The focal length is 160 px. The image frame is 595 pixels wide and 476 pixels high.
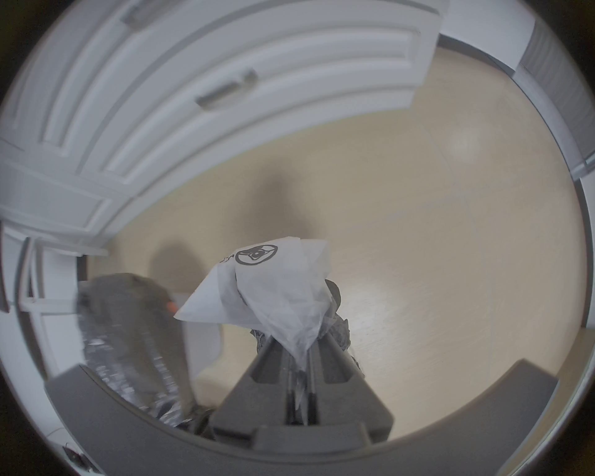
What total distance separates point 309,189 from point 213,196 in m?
0.232

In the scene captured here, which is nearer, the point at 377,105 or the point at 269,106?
the point at 269,106

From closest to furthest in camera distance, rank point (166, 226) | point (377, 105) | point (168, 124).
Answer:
1. point (168, 124)
2. point (377, 105)
3. point (166, 226)

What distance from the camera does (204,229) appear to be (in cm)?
35.0

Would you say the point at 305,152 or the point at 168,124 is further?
the point at 305,152

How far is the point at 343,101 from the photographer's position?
0.269m

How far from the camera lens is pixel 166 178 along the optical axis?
337 millimetres

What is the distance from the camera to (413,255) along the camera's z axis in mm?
257

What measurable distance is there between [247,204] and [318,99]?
263 mm

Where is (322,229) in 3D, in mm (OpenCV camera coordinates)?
(46, -15, 296)

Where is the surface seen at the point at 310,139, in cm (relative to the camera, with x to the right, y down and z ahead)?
(2.9, -22.2, 32.9)

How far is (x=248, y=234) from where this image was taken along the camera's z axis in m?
0.324

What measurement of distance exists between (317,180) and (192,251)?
0.332 m

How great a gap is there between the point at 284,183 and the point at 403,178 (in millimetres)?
245

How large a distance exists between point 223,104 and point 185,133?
9.8 cm

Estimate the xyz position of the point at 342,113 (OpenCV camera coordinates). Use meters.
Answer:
(0.104, -0.286, 0.304)

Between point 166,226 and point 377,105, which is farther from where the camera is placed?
point 166,226

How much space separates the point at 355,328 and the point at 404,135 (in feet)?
1.401

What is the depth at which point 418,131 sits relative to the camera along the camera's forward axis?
11.26 inches

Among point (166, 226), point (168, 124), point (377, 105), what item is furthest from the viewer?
point (166, 226)

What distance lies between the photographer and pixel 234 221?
0.335 meters

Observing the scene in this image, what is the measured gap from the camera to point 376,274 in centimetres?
26.6

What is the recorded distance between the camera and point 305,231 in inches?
11.89
